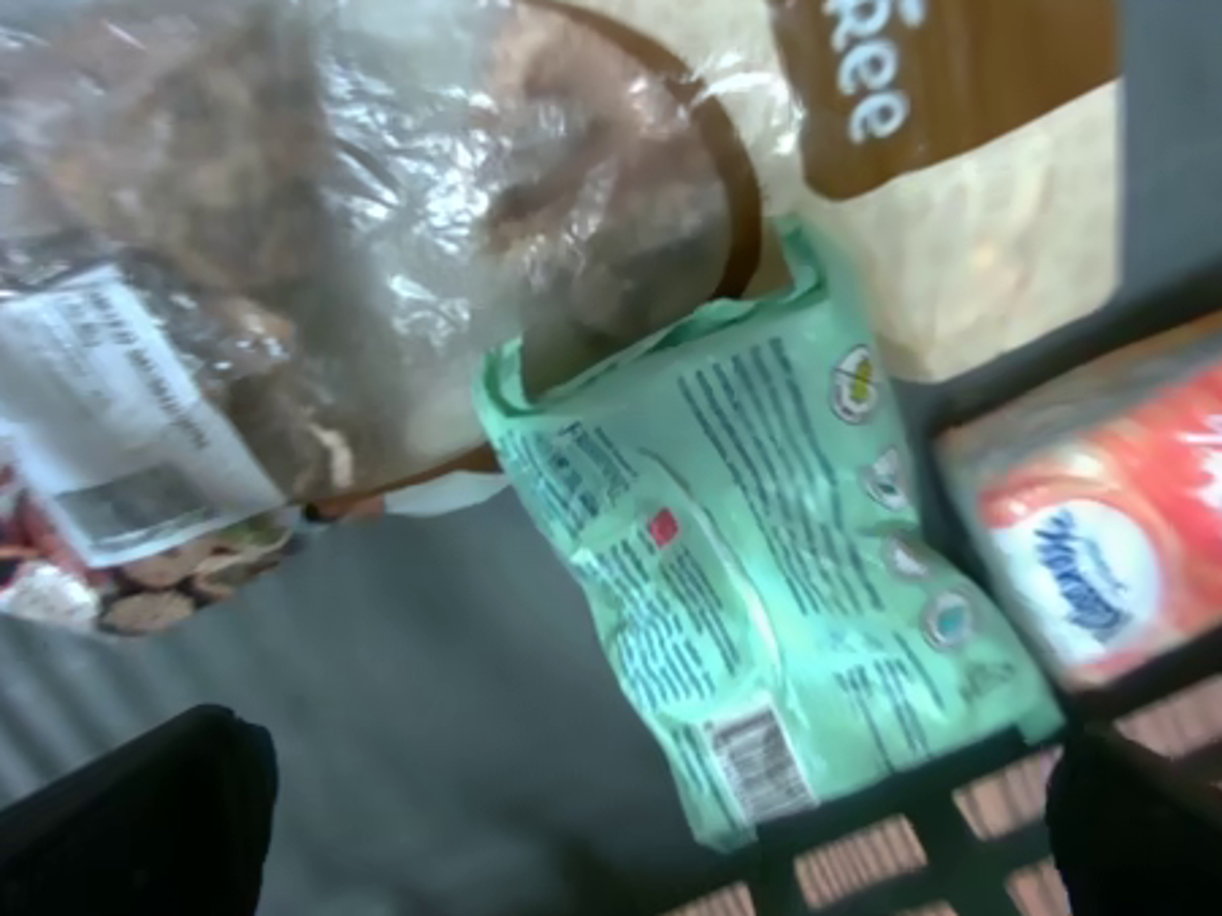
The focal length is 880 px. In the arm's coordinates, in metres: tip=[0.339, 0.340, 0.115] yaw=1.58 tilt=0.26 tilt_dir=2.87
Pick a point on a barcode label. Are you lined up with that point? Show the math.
Barcode label: pixel (749, 743)
Where the gripper would land: (621, 560)
Offset right in the picture ~ 0.026 m
Offset up in the picture ~ -0.042 m
Picture right, in the arm's axes = (cos(yaw), sin(yaw)) = (cos(1.58), sin(1.58)) = (-0.009, 1.000)
Picture up, in the arm's axes = (-sin(yaw), cos(yaw)) = (-1.000, -0.009)
Move = offset right * picture right + offset up * picture up = 0.026 * (-0.009, 1.000) + (-0.042) * (-1.000, -0.009) = (0.042, 0.026) m
Goal = tip + move = (0.339, 0.340) + (0.042, 0.026) = (0.381, 0.366) m
Length of the move = sqrt(0.042**2 + 0.026**2) = 0.049 m
Lined up (within 0.02 m)? 0.049 >= 0.02, so no
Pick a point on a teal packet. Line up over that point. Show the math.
Teal packet: pixel (822, 662)
Where the gripper would land: (621, 560)
Offset right in the picture ~ 0.039 m
Offset up in the picture ~ -0.022 m
Picture right, in the arm's axes = (cos(yaw), sin(yaw)) = (cos(1.58), sin(1.58)) = (-0.009, 1.000)
Picture up, in the arm's axes = (-sin(yaw), cos(yaw)) = (-1.000, -0.009)
Move = offset right * picture right + offset up * picture up = 0.039 * (-0.009, 1.000) + (-0.022) * (-1.000, -0.009) = (0.022, 0.039) m
Goal = tip + move = (0.339, 0.340) + (0.022, 0.039) = (0.361, 0.379) m
Length of the move = sqrt(0.022**2 + 0.039**2) = 0.045 m
Lined up to begin with (within 0.02 m)? 0.045 >= 0.02, so no
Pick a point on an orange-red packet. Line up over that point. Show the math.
Orange-red packet: pixel (1182, 478)
Where the gripper would land: (621, 560)
Offset right in the picture ~ 0.103 m
Offset up in the picture ~ 0.015 m
Picture right, in the arm's axes = (cos(yaw), sin(yaw)) = (cos(1.58), sin(1.58)) = (-0.009, 1.000)
Picture up, in the arm's axes = (-sin(yaw), cos(yaw)) = (-1.000, -0.009)
Move = offset right * picture right + offset up * picture up = 0.103 * (-0.009, 1.000) + 0.015 * (-1.000, -0.009) = (-0.016, 0.103) m
Goal = tip + move = (0.339, 0.340) + (-0.016, 0.103) = (0.323, 0.443) m
Length of the move = sqrt((-0.016)**2 + 0.103**2) = 0.104 m
Lined up to begin with (within 0.02 m)? 0.104 >= 0.02, so no
